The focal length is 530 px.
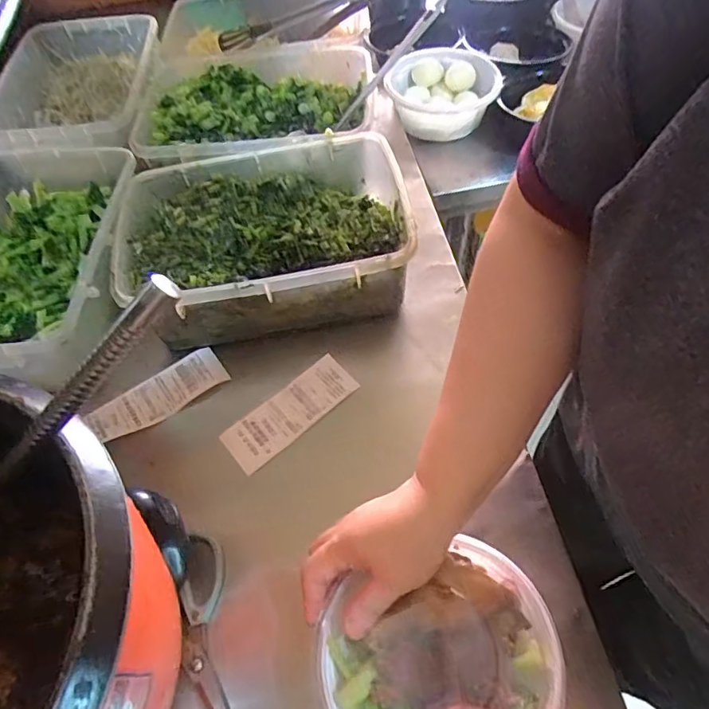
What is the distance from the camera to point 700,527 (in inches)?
10.43

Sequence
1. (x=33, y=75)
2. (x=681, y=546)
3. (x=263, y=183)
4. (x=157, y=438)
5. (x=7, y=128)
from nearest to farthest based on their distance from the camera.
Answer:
(x=681, y=546), (x=157, y=438), (x=263, y=183), (x=7, y=128), (x=33, y=75)

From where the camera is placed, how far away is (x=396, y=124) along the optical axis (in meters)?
0.807

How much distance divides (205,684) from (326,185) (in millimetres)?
516

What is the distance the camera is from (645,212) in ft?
0.721

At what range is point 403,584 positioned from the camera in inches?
13.71

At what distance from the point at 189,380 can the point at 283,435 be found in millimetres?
124

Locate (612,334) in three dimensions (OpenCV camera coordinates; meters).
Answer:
(0.132, -0.010, 0.270)

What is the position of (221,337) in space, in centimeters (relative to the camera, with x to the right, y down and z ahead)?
(-14.3, -1.8, 56.9)

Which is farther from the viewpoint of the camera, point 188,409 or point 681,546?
point 188,409

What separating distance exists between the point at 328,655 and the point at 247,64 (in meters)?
0.738

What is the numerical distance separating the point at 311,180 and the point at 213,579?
0.437 m

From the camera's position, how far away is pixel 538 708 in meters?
0.344

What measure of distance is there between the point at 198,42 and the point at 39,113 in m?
0.284

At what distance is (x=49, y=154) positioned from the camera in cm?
64.1

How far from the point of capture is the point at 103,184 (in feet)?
2.307

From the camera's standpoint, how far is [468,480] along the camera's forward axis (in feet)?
1.122

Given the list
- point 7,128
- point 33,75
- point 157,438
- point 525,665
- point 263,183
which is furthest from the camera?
point 33,75

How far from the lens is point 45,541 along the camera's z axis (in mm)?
391

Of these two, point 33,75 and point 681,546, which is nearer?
point 681,546

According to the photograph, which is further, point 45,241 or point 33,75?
point 33,75

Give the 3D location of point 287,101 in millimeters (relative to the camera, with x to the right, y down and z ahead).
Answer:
(-89, -334, 697)

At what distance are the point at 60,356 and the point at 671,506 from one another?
1.644ft
